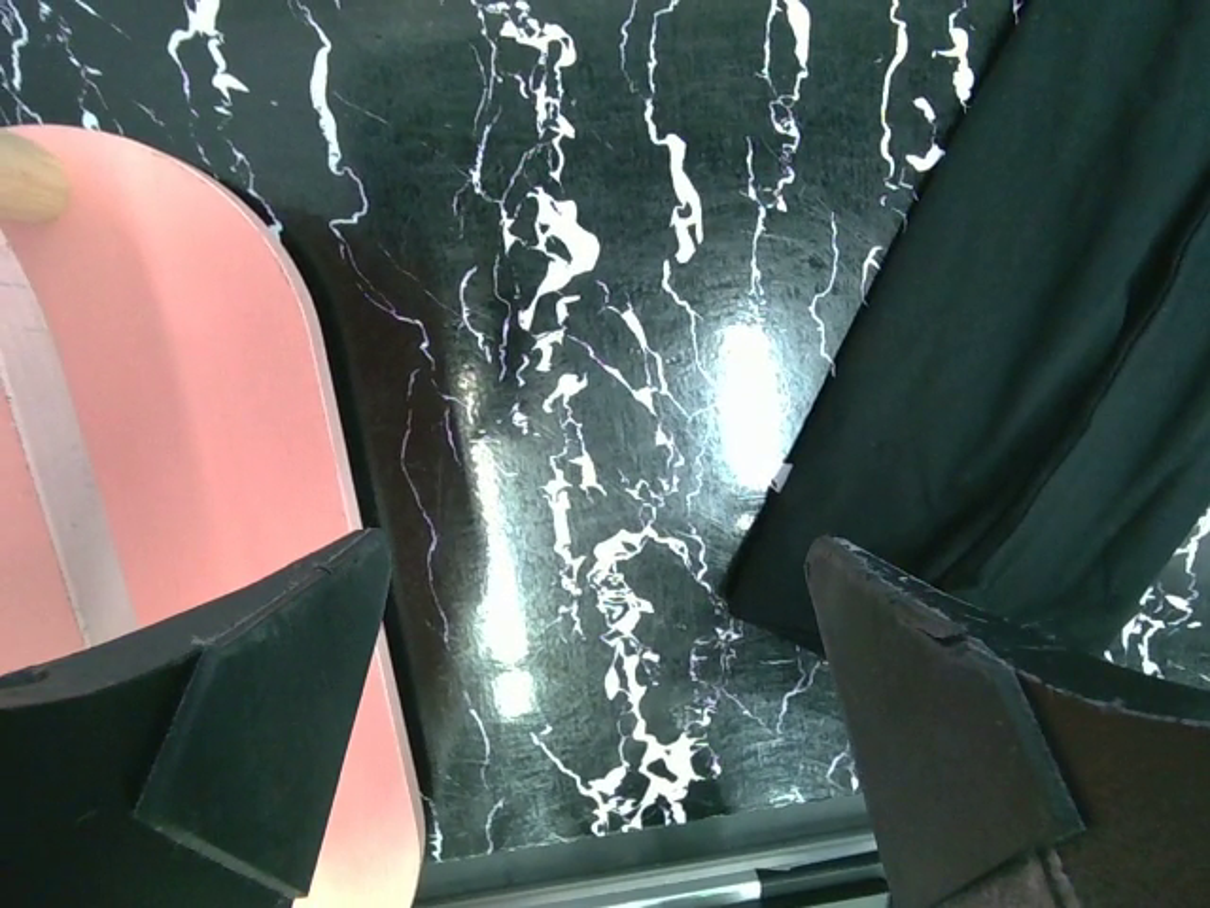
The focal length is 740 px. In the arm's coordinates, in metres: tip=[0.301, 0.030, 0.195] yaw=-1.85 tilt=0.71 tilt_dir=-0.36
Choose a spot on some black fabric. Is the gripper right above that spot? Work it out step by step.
Black fabric: pixel (1006, 436)
Where the gripper would land: (574, 438)
Offset right in the picture ≈ 0.199 m
Offset up in the picture ≈ 0.002 m
Picture right, in the arm's axes = (cos(yaw), sin(yaw)) = (cos(-1.85), sin(-1.85)) = (-0.276, -0.961)
Picture up, in the arm's axes = (-sin(yaw), cos(yaw)) = (0.961, -0.276)
Move = offset right × picture right + offset up × picture up = 0.199 × (-0.276, -0.961) + 0.002 × (0.961, -0.276) = (-0.053, -0.192) m
Target = tip + move = (0.301, 0.030) + (-0.053, -0.192) = (0.248, -0.162) m
Length of the move = √((-0.053)² + (-0.192)²) = 0.199 m
Lined up (within 0.02 m)? 0.199 ≥ 0.02, so no
